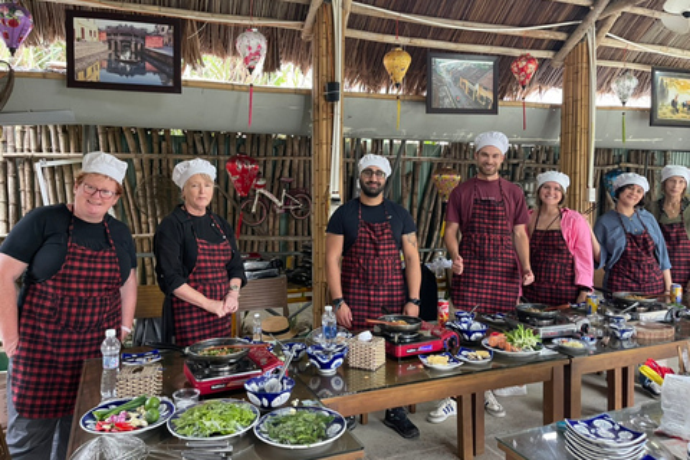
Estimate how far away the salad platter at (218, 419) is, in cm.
183.0
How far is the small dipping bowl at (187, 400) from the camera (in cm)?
204.7
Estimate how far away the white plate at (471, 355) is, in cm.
260.8
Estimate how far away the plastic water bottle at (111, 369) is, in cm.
225.6
